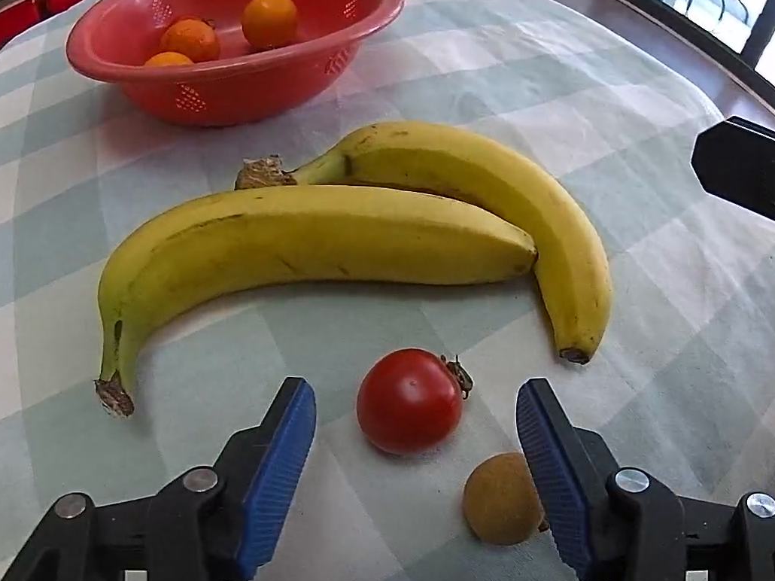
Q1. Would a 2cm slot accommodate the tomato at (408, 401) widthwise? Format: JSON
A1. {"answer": false}

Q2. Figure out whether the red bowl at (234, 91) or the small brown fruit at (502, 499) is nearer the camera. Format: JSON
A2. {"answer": "small brown fruit"}

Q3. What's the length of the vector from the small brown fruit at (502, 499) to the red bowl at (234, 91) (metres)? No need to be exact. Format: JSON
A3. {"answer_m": 0.19}

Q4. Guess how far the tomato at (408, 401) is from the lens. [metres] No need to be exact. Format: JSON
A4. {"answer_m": 0.13}

